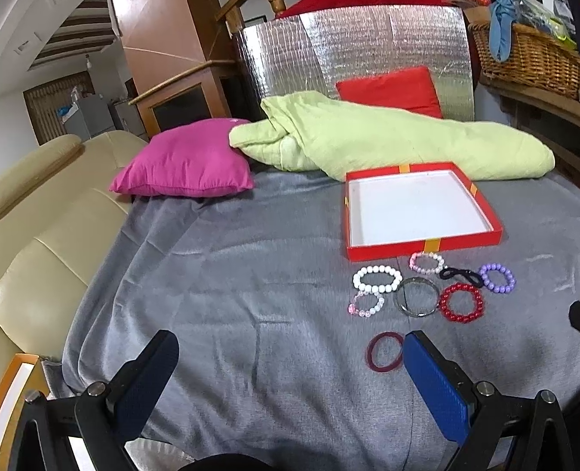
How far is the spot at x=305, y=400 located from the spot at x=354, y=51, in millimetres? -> Around 1189 mm.
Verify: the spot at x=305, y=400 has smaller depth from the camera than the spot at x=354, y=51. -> Yes.
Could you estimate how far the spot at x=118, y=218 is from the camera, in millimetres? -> Around 626 mm.
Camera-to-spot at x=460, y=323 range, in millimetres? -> Around 260 mm.
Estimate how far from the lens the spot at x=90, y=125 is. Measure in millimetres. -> Around 2992 mm.
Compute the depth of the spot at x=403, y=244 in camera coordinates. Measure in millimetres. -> Around 372 mm.
